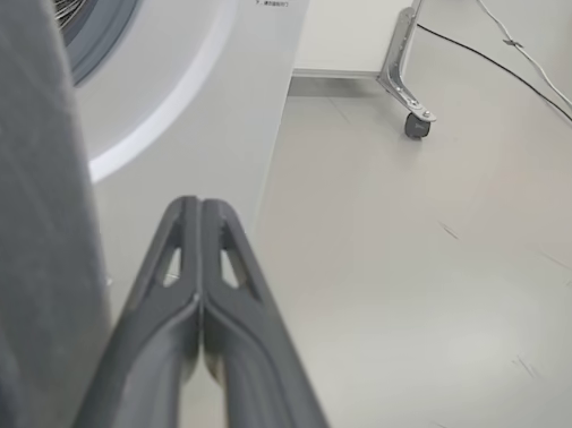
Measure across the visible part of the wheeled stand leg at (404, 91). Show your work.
Physical size ≈ 24.8 cm
Edge pixels: (394, 31), (413, 138)
Apparent size = √((413 − 394)² + (138 − 31)²) = 109 px
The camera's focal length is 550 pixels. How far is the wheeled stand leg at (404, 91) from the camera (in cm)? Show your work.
Distance = focal length × physical size ÷ apparent size = 550 × 24.8 ÷ 109 = 125.1 cm
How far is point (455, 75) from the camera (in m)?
1.56
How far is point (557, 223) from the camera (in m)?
1.02
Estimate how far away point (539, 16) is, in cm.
223.0
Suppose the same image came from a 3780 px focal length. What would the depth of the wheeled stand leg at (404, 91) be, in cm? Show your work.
Distance = focal length × physical size ÷ apparent size = 3780 × 24.8 ÷ 109 = 860.0 cm
